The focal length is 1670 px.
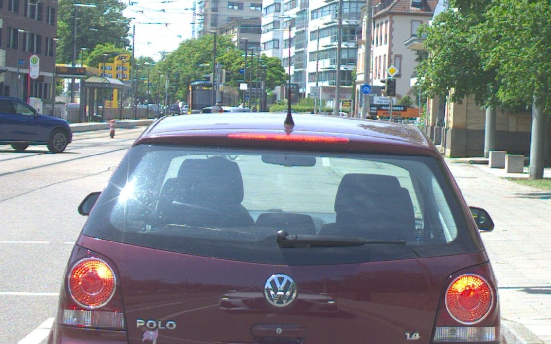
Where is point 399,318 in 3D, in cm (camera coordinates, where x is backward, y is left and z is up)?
(-541, -40, -47)

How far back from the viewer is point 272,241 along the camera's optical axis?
580 centimetres

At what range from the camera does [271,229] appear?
5.77m

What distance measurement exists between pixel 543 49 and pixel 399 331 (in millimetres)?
34246

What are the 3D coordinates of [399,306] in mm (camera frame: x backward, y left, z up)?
(-5415, -404, -434)

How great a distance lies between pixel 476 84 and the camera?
53.2 meters

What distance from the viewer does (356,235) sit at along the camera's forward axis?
19.2 ft

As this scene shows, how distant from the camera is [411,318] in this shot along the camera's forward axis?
5.40 meters

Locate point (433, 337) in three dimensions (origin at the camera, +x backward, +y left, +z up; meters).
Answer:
(-5.38, -0.51, -0.53)

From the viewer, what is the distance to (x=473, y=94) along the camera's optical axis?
53.4 meters

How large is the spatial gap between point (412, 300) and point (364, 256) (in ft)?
0.72

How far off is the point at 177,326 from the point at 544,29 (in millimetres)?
35245

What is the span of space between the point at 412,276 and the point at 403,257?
0.33 feet

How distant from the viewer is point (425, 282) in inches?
215

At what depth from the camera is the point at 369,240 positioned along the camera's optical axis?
581cm

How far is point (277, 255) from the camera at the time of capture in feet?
17.8
